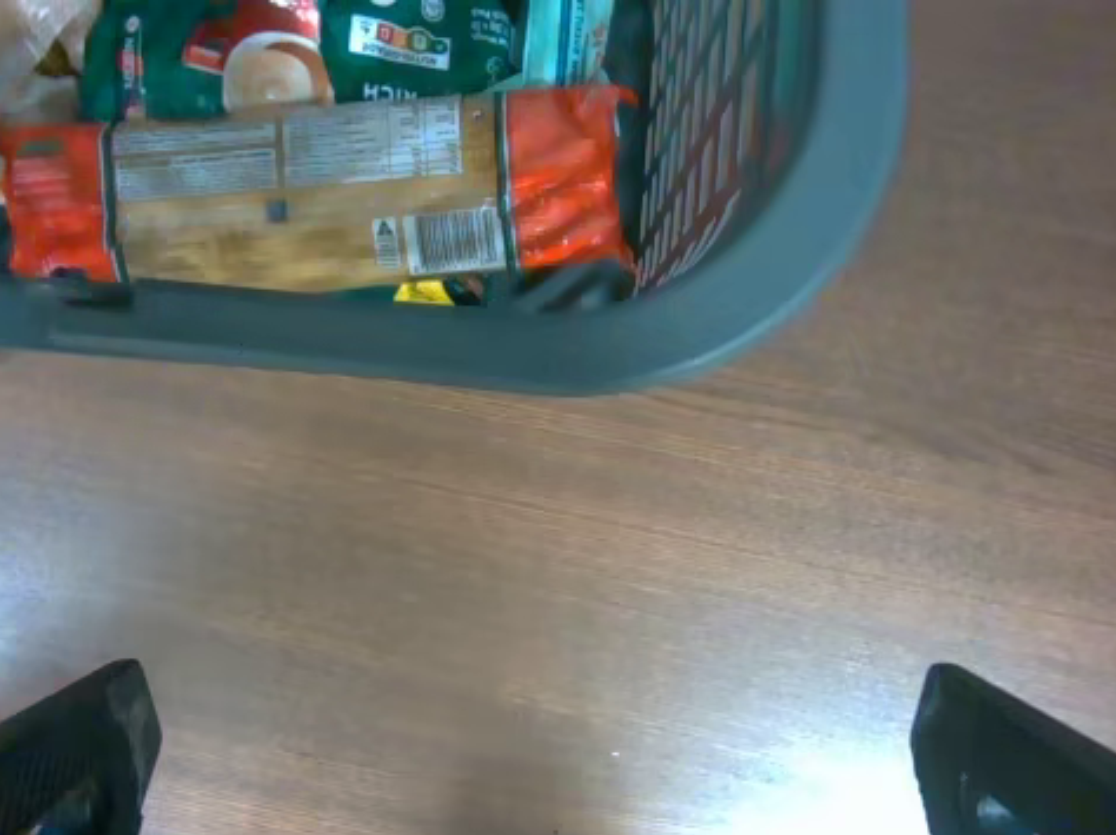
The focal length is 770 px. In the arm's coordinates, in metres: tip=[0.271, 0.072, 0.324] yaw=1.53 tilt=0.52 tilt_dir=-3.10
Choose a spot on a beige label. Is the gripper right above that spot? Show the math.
Beige label: pixel (311, 191)
Spot straight below the gripper: (566, 538)
Offset right in the image ≈ -0.114 m
Offset up in the image ≈ 0.160 m
Image right, in the arm's axes = (cos(yaw), sin(yaw)) = (cos(1.53), sin(1.53)) = (0.041, 0.999)
Image up, in the arm's axes = (-sin(yaw), cos(yaw)) = (-0.999, 0.041)
Move = offset right · image right + offset up · image up = -0.114 · (0.041, 0.999) + 0.160 · (-0.999, 0.041) = (-0.165, -0.107) m
Goal = tip + move = (0.271, 0.072) + (-0.165, -0.107) = (0.106, -0.035) m
Length of the move = √((-0.165)² + (-0.107)²) = 0.197 m
Lined up (within 0.02 m)? 0.197 ≥ 0.02, so no
